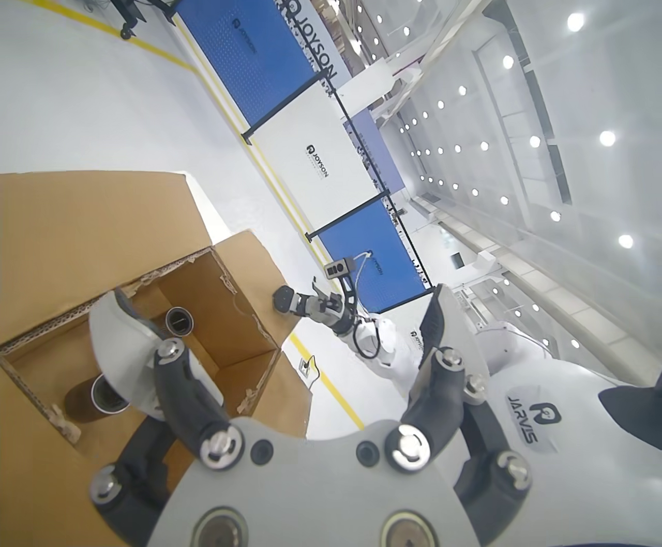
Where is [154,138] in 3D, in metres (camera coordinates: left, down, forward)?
(1.038, -0.891, 1.529)

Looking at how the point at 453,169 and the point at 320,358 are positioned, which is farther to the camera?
the point at 453,169

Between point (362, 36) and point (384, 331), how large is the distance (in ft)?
24.800

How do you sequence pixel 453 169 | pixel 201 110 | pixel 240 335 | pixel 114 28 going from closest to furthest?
pixel 240 335 < pixel 114 28 < pixel 201 110 < pixel 453 169

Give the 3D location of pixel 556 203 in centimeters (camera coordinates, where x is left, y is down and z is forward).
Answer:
(-438.6, -135.0, 426.6)

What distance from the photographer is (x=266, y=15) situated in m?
2.211

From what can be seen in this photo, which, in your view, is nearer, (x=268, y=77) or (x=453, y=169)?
(x=268, y=77)

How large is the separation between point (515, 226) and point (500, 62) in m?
3.361

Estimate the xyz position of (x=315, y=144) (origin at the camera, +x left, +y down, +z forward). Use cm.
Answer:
(1.1, -144.8, 267.6)

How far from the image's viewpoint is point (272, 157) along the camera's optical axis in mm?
2819

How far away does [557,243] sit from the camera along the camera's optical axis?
183.30 inches

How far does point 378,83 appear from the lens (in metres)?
4.482

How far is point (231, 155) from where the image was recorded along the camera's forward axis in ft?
7.740

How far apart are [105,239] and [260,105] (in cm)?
298.7

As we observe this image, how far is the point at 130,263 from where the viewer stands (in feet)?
0.874

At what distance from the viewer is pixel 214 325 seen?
477 mm

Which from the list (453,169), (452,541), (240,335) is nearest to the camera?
(452,541)

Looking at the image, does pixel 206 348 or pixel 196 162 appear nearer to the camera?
pixel 206 348

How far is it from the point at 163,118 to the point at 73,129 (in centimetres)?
76.3

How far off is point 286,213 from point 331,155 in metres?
0.823

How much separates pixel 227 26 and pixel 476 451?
351.7 centimetres

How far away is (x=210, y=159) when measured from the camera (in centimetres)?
201.2

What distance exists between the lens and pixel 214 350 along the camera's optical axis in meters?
0.501
